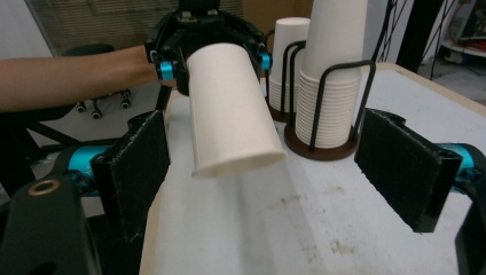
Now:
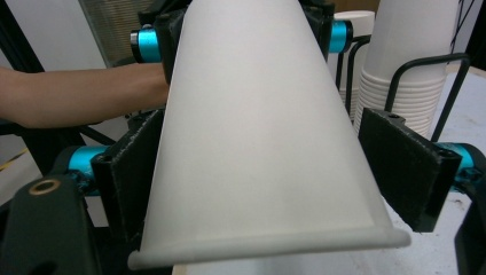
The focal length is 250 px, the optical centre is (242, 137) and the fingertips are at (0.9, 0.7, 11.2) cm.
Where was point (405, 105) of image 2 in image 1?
[332, 100]
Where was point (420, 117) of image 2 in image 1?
[343, 109]
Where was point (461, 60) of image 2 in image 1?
[369, 65]
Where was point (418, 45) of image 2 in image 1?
[338, 52]
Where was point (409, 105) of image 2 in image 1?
[335, 100]
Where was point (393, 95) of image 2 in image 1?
[322, 92]
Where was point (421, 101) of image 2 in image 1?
[343, 96]
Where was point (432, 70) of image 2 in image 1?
[349, 73]
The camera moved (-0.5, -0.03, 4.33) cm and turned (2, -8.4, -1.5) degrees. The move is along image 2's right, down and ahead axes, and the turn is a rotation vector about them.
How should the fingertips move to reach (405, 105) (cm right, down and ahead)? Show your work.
Same point in image 1: (332, 100)
Lens distortion: small
With the camera's turn undone = (332, 100) rotated by (-2, 8.4, 1.5) degrees = (376, 110)
Disparity in x = 376 - 405 = -29 px
Pixels from centre = 376 - 242 = 134 px
Depth = (focal length · move right - pixels from centre · move ahead) / disparity = (250 · (-0.5) - 134 · 4.33) / (-29) = (-125 - 580.22) / (-29) = -705.22 / (-29) = 24.3 cm
Right of the camera = (x - centre x) · depth / focal length = (405 - 242) · 24.3 / 250 = 15.8 cm
Down from the camera = (y - centre y) · depth / focal length = (105 - 137) · 24.3 / 250 = -3.1 cm
Offset = (right, down, depth) - fingertips = (15.8, -3.1, 24.3) - (0.9, 0.7, 11.2) = (14.9, -3.8, 13.1) cm
Between the fingers? no
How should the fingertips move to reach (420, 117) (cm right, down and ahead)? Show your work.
Same point in image 1: (343, 109)
Lens distortion: small
With the camera's turn undone = (343, 109) rotated by (-2, 8.4, 1.5) degrees = (389, 119)
Disparity in x = 389 - 420 = -31 px
Pixels from centre = 389 - 242 = 147 px
Depth = (focal length · move right - pixels from centre · move ahead) / disparity = (250 · (-0.5) - 147 · 4.33) / (-31) = (-125 - 636.51) / (-31) = -761.51 / (-31) = 24.6 cm
Right of the camera = (x - centre x) · depth / focal length = (420 - 242) · 24.6 / 250 = 17.5 cm
Down from the camera = (y - centre y) · depth / focal length = (117 - 137) · 24.6 / 250 = -2.0 cm
Offset = (right, down, depth) - fingertips = (17.5, -2.0, 24.6) - (0.9, 0.7, 11.2) = (16.6, -2.7, 13.4) cm
Between the fingers? no
